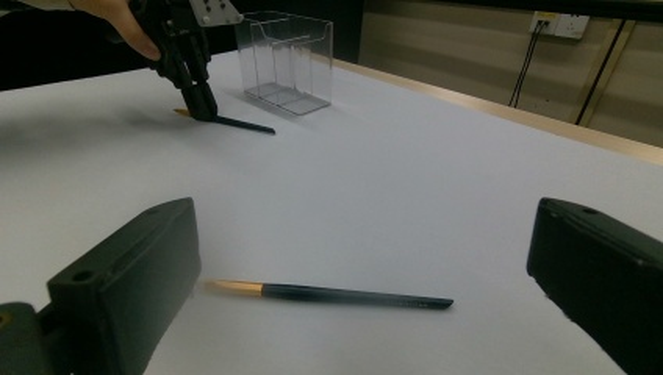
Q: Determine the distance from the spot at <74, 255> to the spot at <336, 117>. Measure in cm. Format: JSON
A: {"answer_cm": 28.7}
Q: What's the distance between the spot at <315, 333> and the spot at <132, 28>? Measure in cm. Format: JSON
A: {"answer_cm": 32.8}
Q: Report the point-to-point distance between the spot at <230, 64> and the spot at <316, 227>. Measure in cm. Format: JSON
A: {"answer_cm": 45.4}
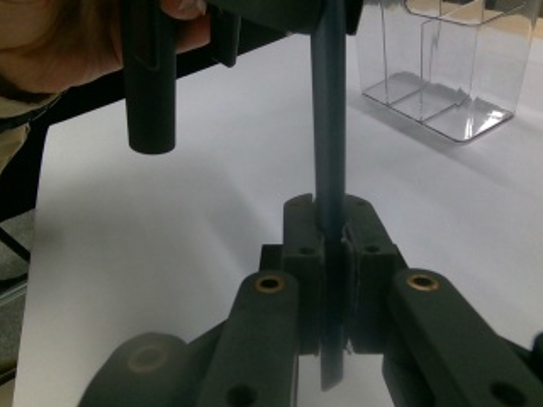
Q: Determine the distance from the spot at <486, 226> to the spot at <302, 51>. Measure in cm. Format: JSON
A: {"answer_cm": 33.9}
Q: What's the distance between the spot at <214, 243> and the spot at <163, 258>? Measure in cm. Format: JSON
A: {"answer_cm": 3.6}
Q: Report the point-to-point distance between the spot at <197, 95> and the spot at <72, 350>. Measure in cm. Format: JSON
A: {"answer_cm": 30.9}
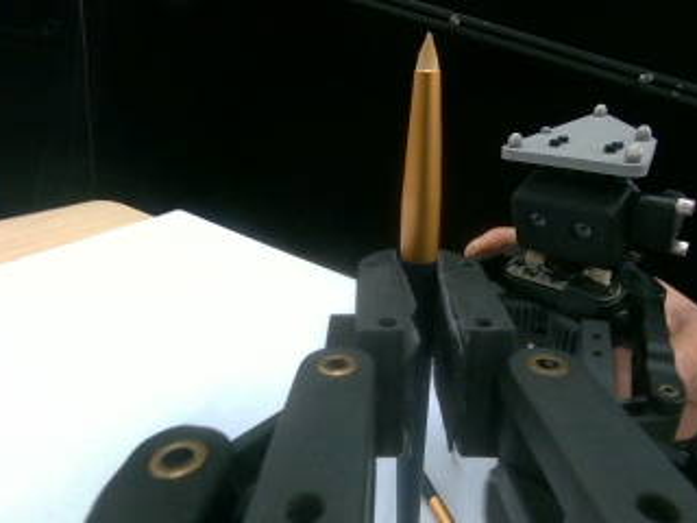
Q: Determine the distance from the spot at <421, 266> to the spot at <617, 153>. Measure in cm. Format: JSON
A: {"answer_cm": 13.1}
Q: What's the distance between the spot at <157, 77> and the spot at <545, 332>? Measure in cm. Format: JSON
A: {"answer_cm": 137.2}
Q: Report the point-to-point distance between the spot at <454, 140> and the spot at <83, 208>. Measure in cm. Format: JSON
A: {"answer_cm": 77.5}
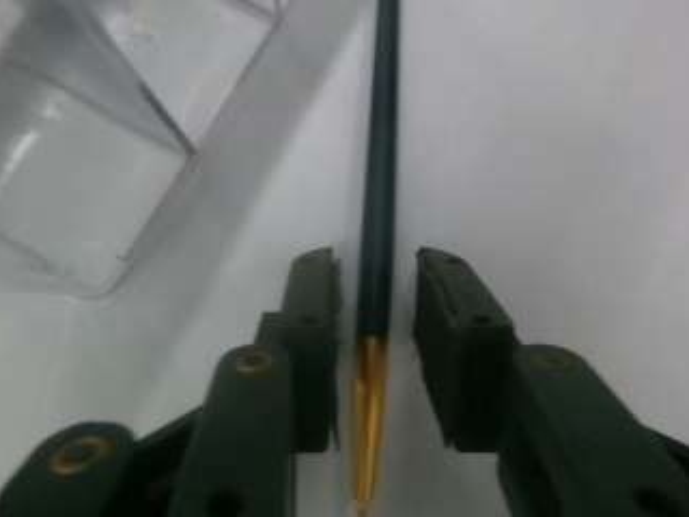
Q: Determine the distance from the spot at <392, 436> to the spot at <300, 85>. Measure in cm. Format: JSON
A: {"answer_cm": 8.9}
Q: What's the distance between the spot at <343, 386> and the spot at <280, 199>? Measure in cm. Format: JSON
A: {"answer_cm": 4.7}
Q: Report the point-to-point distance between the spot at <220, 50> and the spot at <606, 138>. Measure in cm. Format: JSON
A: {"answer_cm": 10.0}
